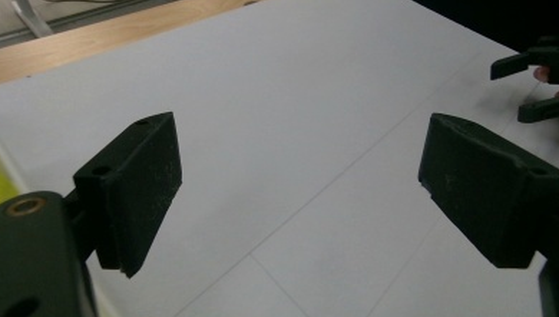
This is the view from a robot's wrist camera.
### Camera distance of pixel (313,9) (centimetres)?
approx. 51.0 cm

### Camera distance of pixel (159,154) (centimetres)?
approx. 8.8 cm

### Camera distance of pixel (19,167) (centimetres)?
approx. 26.2 cm

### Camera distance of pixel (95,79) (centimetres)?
approx. 34.2 cm

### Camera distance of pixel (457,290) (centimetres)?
approx. 24.4 cm

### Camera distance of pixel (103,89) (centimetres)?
approx. 33.4 cm

